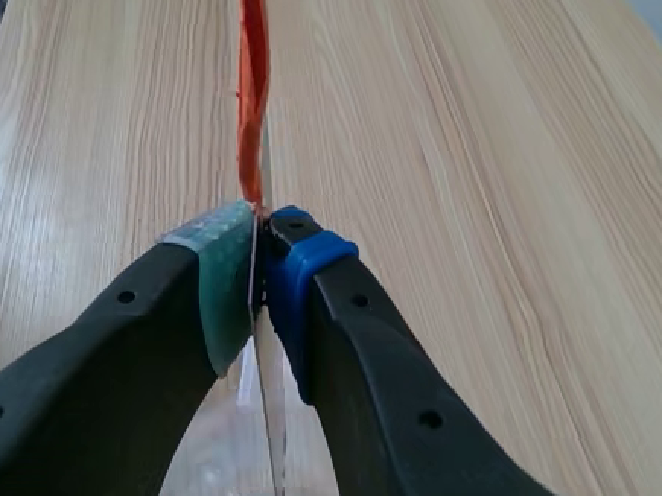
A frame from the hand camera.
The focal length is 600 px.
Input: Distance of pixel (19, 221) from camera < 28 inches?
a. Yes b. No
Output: a
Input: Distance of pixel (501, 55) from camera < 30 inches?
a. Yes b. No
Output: a
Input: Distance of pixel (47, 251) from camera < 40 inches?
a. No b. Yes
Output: b
